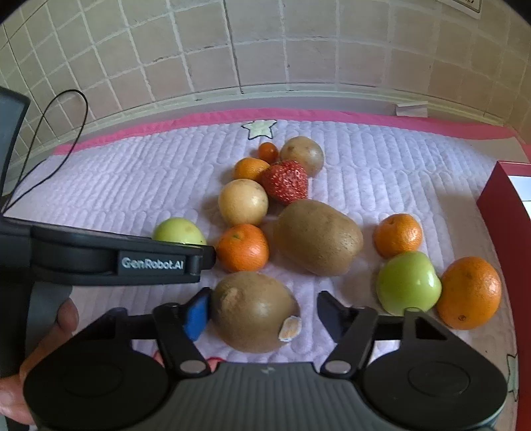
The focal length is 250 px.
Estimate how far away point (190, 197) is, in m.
0.24
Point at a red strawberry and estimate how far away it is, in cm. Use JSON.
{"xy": [284, 180], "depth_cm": 20.5}
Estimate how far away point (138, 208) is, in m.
0.25
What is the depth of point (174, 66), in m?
0.29
